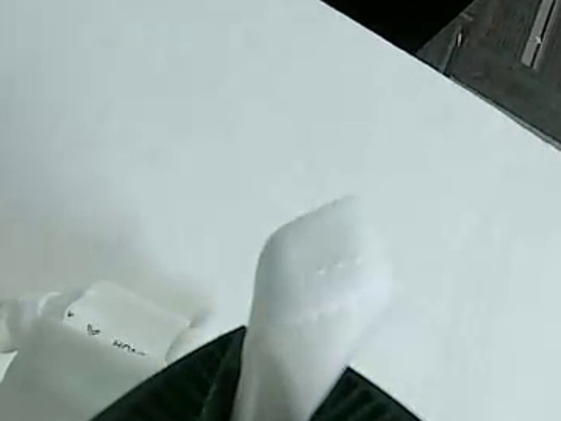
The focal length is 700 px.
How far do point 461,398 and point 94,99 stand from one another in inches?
8.29

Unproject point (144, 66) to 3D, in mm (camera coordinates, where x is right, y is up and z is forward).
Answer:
(-61, 64, 322)

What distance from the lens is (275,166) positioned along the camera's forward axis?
325 mm

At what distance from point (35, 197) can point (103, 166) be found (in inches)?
1.20

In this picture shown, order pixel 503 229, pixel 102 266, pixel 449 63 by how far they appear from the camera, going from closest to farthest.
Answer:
pixel 102 266 < pixel 503 229 < pixel 449 63

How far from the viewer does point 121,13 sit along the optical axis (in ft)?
1.070

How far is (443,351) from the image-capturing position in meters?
0.320

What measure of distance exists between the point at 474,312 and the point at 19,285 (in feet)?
0.662

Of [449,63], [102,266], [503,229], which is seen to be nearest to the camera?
[102,266]

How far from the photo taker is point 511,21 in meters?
1.474

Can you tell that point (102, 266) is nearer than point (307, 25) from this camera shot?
Yes

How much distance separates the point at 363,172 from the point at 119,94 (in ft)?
0.382

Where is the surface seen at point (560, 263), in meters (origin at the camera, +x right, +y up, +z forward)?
(0.142, -0.027, 0.352)

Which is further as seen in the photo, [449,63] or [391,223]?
[449,63]

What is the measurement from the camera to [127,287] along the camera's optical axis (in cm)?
29.0

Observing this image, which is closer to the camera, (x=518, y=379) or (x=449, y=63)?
(x=518, y=379)

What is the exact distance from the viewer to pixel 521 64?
4.746 feet

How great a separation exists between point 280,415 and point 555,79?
4.890 feet

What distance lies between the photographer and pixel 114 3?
327 millimetres

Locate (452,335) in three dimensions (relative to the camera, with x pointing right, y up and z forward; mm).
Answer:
(80, -58, 324)

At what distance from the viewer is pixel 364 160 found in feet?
1.111

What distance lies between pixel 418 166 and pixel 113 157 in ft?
0.475

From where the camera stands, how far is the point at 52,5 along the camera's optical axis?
1.043ft
